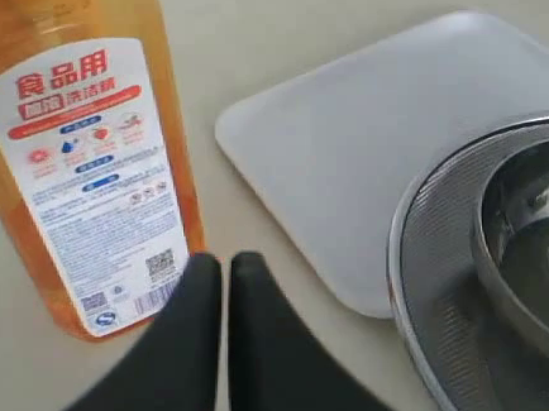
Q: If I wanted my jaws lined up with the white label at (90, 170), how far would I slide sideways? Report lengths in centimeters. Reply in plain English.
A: Lining my fingers up with the white label at (90, 170) takes a sideways move of 5.8 cm left.
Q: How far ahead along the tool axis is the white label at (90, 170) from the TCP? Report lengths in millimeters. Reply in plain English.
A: The forward offset of the white label at (90, 170) from the gripper's fingertips along the gripper's axis is 138 mm.
